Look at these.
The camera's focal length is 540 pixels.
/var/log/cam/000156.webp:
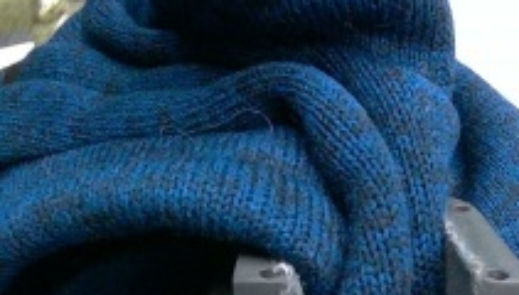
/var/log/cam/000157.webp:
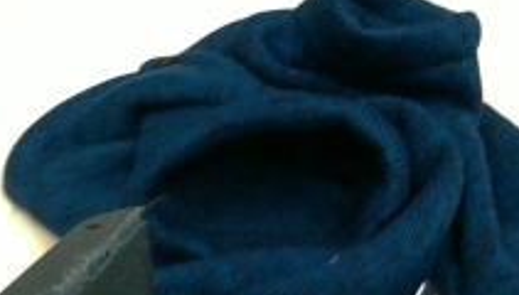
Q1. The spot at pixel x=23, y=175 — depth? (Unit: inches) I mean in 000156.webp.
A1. approximately 3.6 inches

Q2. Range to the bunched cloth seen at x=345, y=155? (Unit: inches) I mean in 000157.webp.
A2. approximately 6.8 inches

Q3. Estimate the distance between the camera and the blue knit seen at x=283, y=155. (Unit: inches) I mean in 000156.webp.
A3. approximately 3.3 inches

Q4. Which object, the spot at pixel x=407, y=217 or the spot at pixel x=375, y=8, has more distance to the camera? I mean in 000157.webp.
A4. the spot at pixel x=375, y=8

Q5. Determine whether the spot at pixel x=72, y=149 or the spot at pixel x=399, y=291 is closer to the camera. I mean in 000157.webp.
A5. the spot at pixel x=399, y=291

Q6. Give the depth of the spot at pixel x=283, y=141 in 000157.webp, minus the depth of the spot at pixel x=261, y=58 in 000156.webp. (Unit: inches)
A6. 3.0 inches

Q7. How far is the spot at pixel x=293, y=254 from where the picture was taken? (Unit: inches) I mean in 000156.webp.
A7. approximately 3.0 inches

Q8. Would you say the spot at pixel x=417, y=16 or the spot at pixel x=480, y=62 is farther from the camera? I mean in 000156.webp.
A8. the spot at pixel x=480, y=62

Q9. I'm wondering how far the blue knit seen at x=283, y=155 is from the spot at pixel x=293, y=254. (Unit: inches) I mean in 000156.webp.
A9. approximately 0.7 inches

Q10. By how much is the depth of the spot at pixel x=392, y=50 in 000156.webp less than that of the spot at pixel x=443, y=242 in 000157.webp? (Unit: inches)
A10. 2.3 inches

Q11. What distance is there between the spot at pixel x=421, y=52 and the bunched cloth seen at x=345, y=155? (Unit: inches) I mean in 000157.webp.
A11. approximately 1.6 inches

